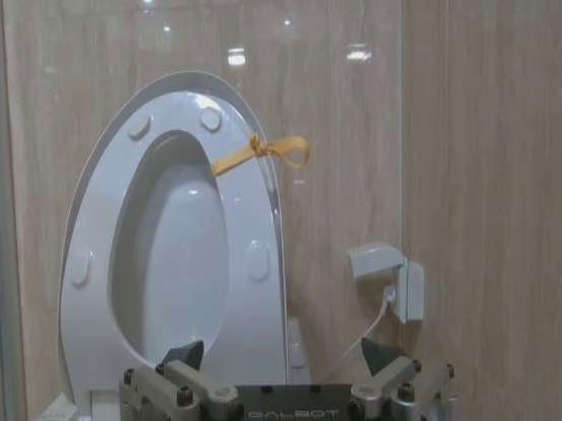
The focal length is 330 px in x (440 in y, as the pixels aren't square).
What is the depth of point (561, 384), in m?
0.321
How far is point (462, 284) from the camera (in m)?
0.526
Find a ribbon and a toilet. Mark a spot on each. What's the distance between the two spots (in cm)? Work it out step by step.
Ribbon: at (222, 165), depth ≈ 54.9 cm
Toilet: at (172, 253), depth ≈ 60.8 cm
Offset in the image plane ≈ 15.0 cm
Depth offset = 60.8 − 54.9 = 5.9 cm
Straight-line distance = √(offset in the image plane² + depth offset²) = √(15.0² + 5.9²) = 16.1 cm
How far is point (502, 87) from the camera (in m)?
0.421
